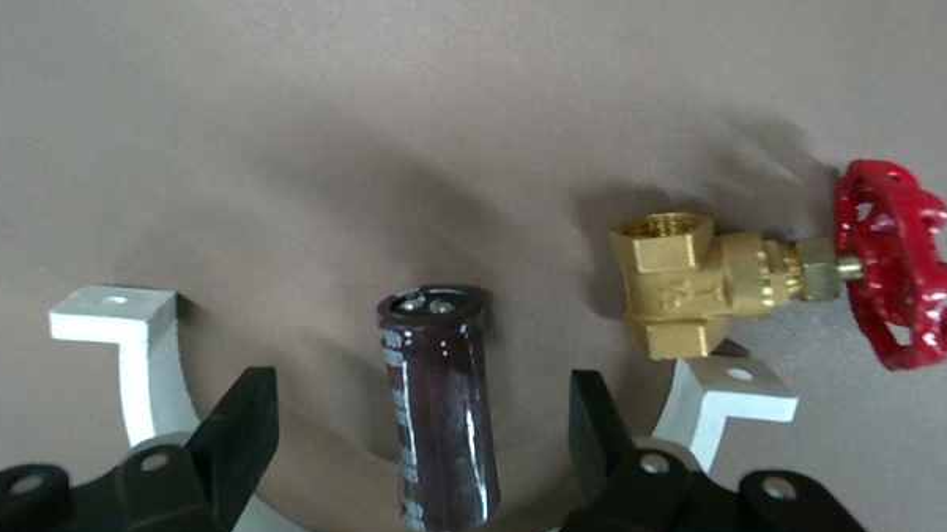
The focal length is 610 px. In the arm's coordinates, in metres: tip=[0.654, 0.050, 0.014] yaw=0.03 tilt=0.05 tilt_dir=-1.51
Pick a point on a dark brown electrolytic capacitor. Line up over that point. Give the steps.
Dark brown electrolytic capacitor: at (440, 428)
Going straight down, the gripper lands at: (422, 412)
Error right in the image: about 0.005 m
Error up in the image: about -0.001 m
Image right, in the arm's axes = (cos(yaw), sin(yaw)) = (cos(0.03), sin(0.03)) = (1.000, 0.030)
Image up, in the arm's axes = (-sin(yaw), cos(yaw)) = (-0.030, 1.000)
Move = error right * image right + error up * image up = 0.005 * (1.000, 0.030) + (-0.001) * (-0.030, 1.000) = (0.005, -0.001) m
Goal = tip + move = (0.654, 0.050) + (0.005, -0.001) = (0.659, 0.049) m
Distance to move = sqrt(0.005^2 + (-0.001)^2) = 0.005 m
Already lined up (within 0.02 m)? 0.005 < 0.02, so yes
